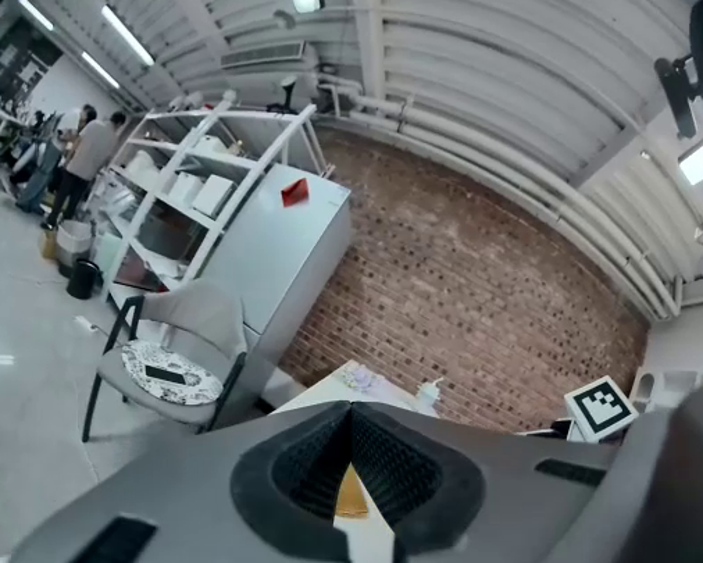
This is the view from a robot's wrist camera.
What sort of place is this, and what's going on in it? It's an indoor workspace with a brick wall, a pale corrugated ceiling with pipes, and a smooth light floor. A chair, a white cabinet and white shelving stand to the left, with people standing farther back. The robot's dark gripper is in the foreground by a white surface.
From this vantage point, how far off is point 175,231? 1.45 m
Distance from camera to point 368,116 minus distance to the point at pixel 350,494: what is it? 1.40 m
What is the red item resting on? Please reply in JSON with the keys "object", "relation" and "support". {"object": "red item", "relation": "on", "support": "white cabinet"}
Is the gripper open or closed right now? It looks closed, tips together.
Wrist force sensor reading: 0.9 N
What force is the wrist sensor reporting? 0.9 N
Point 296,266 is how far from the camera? 1.00 m
